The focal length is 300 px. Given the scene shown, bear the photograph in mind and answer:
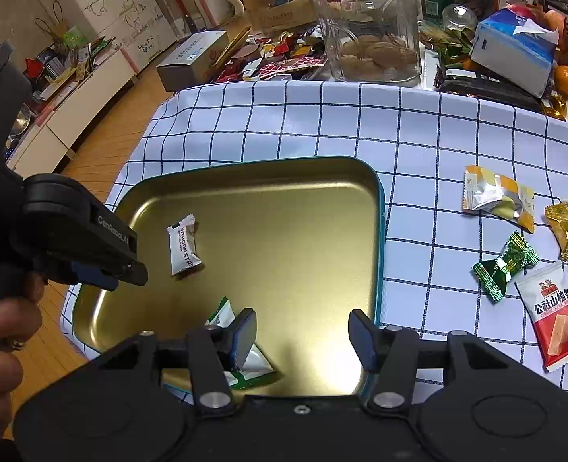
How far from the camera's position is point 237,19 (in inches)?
74.13

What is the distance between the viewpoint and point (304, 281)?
23.5cm

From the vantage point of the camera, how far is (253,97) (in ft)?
1.046

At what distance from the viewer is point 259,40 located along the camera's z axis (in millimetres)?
507

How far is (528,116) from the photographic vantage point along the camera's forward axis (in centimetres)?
20.6

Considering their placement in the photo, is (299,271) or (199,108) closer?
(299,271)

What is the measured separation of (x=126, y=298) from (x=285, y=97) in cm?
28.0

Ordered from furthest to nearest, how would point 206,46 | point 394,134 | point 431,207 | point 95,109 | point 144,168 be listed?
point 95,109 → point 206,46 → point 144,168 → point 394,134 → point 431,207

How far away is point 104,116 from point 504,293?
2.119 m

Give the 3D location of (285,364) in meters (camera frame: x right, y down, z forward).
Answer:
(0.000, 0.098, 0.204)

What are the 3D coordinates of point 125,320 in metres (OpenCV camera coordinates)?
(-0.169, 0.091, 0.272)

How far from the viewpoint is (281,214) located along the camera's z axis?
0.907 ft

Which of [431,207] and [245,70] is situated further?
[245,70]

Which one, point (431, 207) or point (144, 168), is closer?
point (431, 207)

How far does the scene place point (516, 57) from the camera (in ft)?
0.700

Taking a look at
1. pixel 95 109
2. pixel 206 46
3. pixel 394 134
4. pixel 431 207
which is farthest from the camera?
pixel 95 109

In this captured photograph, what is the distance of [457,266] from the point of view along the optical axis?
200mm

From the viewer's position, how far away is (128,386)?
55 mm

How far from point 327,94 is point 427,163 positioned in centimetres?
12.4

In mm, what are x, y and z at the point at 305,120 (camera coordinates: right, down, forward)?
(21, -119, 303)

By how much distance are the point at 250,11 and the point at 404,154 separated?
1.515ft

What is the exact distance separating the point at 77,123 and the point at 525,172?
2004mm

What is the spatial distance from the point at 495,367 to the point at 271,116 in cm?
31.1
